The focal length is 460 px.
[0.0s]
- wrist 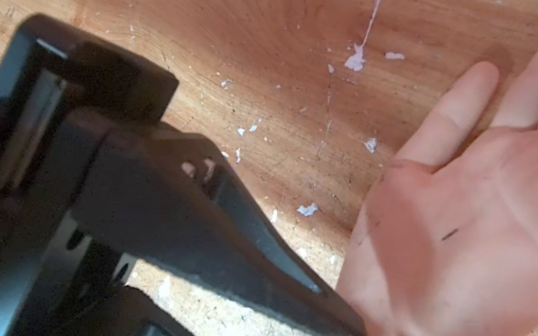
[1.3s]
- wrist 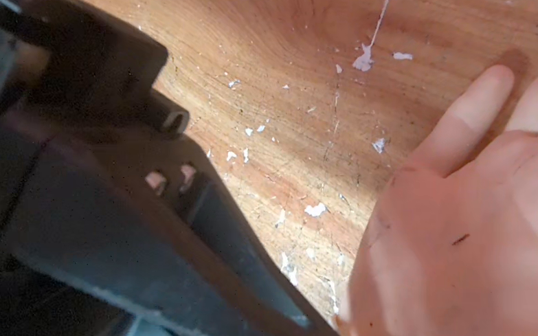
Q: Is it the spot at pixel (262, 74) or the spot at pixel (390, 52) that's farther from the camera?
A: the spot at pixel (262, 74)
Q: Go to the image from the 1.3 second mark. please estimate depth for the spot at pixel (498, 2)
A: approximately 8.0 inches
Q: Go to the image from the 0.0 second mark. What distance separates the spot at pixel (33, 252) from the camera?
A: approximately 4.3 inches
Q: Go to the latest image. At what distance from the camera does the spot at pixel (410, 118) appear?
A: approximately 8.5 inches
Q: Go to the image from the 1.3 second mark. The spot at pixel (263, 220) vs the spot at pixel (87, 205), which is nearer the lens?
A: the spot at pixel (87, 205)
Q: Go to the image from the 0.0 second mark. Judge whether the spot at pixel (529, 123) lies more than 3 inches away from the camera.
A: yes
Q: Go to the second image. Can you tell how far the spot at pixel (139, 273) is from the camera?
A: approximately 3.8 inches
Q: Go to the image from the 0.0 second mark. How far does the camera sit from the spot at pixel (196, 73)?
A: approximately 11.7 inches
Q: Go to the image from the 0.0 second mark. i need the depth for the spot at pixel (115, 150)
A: approximately 4.4 inches
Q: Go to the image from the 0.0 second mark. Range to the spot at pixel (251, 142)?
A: approximately 10.4 inches
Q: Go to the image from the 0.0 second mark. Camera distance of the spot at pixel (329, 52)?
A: approximately 9.7 inches
